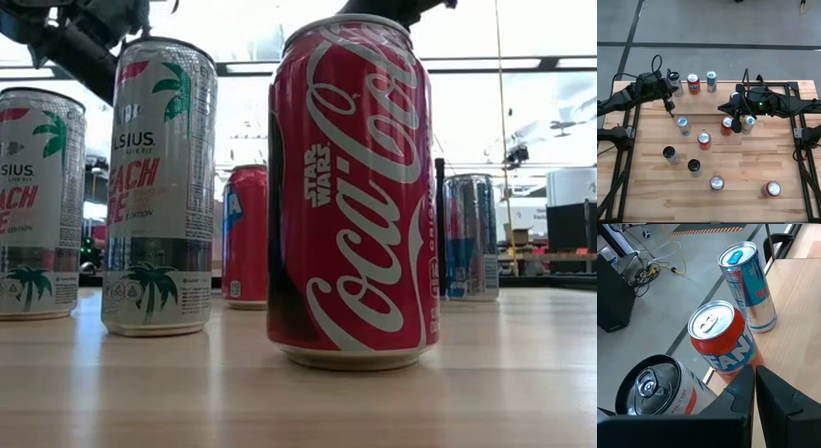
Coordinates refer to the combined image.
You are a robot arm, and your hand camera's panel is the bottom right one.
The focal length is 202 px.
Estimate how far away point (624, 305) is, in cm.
217.6
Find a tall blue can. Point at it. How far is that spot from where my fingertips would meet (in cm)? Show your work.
Where the fingertips would meet: pixel (755, 373), depth ~ 11.0 cm
Tall blue can: pixel (749, 286), depth ~ 26.6 cm
Ahead = object depth - fingertip depth = 26.6 - 11.0 = 15.6 cm
Right of the fingertips ~ 0.8 cm
Down from the fingertips ~ -8.7 cm
Straight-line distance = sqrt(ahead**2 + right**2 + down**2) = sqrt(15.6**2 + 0.8**2 + (-8.7)**2) = 17.9 cm
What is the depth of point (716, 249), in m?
2.44
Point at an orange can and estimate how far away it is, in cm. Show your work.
Location: (721, 336)
Opposite edges: (701, 354), (743, 316)
Size in the image = sqrt((743 - 701)**2 + (354 - 316)**2) = 57 px
True size ~ 6.1 cm
Distance from the camera = focal length * true size / size in the image = 202 * 6.1 / 57 = 21.6 cm
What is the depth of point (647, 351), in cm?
177.9
